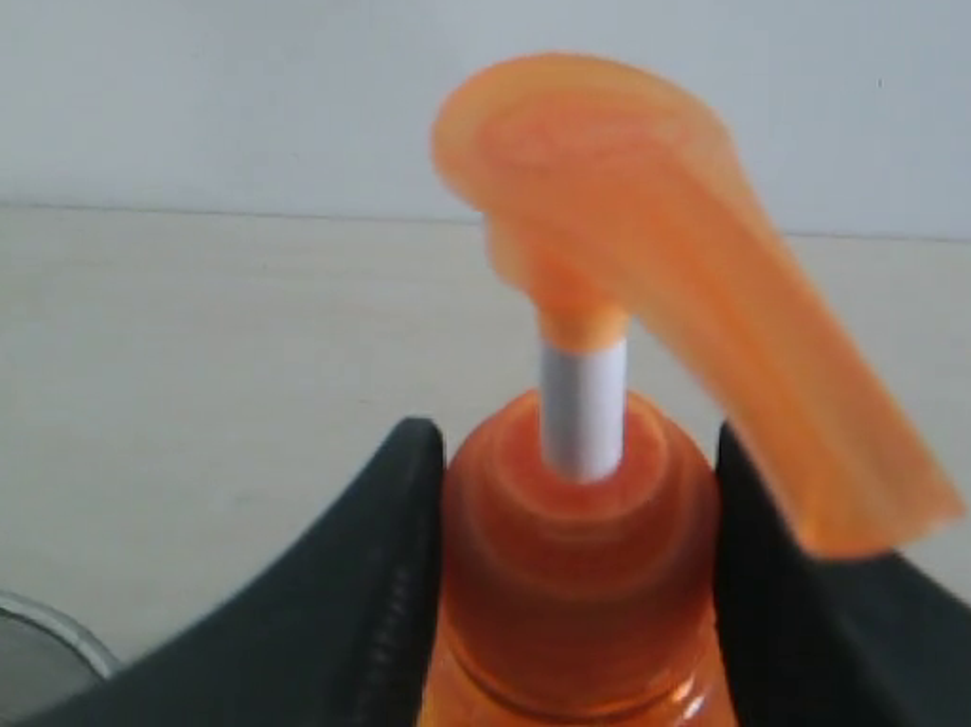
What would it take, sideways and vertically, for the arm to point at the white stem at (x=583, y=407)?
A) 0.000 metres right, 0.020 metres up
B) 0.000 metres right, 0.020 metres down
A)

From this vantage point, how far off is the white stem at (x=583, y=407)?
A) 0.099 metres
B) 0.205 metres
C) 0.048 metres
D) 0.427 metres
A)

